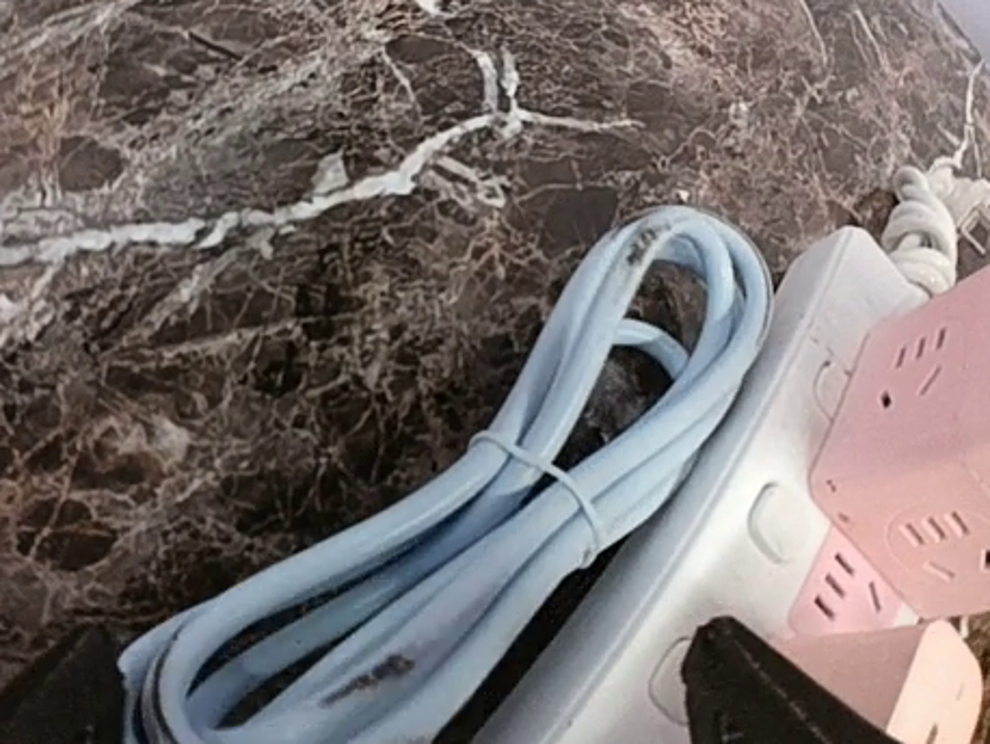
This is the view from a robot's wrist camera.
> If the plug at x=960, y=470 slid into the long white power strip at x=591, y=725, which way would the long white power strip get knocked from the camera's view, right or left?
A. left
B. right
A
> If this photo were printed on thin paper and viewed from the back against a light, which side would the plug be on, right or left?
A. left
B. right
A
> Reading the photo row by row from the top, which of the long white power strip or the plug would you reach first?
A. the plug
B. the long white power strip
A
